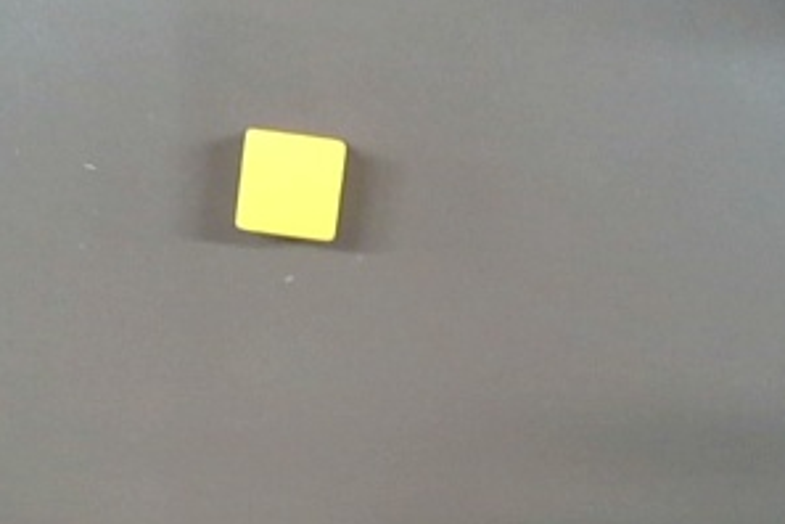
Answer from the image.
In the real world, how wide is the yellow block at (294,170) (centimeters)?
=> 4.8 cm.
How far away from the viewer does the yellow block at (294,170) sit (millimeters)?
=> 503 mm.
